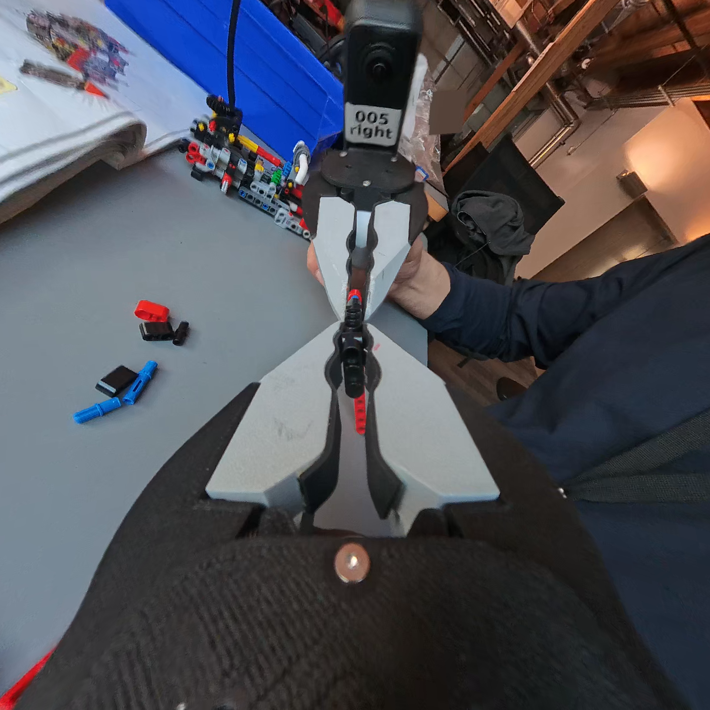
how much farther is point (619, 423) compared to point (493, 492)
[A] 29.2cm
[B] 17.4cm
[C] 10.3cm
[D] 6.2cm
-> [B]
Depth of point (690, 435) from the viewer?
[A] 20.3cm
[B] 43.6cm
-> [A]
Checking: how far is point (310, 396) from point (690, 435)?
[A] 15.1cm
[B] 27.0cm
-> [B]
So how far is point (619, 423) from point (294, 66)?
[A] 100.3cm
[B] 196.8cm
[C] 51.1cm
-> [C]
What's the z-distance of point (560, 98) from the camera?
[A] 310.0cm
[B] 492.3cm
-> [B]
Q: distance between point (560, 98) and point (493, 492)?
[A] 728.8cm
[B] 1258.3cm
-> [A]
